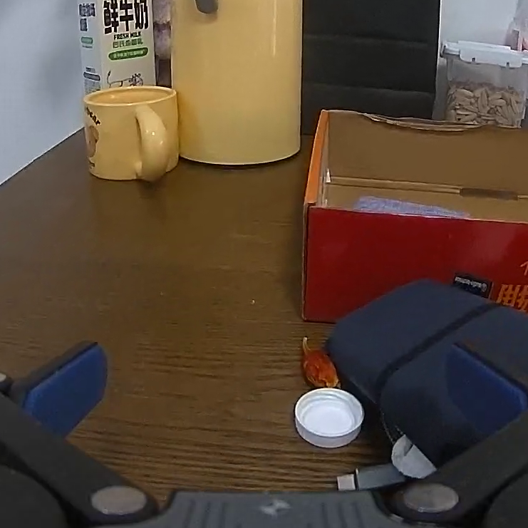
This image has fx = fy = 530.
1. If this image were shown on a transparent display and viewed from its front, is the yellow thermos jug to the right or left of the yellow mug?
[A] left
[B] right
[B]
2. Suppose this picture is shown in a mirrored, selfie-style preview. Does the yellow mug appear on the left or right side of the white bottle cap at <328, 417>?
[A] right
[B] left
[A]
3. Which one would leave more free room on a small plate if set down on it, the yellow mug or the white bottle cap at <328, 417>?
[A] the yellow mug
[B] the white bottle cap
[B]
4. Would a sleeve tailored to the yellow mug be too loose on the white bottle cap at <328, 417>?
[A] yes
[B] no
[A]
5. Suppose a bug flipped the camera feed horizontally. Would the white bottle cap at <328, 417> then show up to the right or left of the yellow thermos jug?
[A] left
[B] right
[A]
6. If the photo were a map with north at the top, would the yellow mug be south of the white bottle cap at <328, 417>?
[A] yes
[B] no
[B]
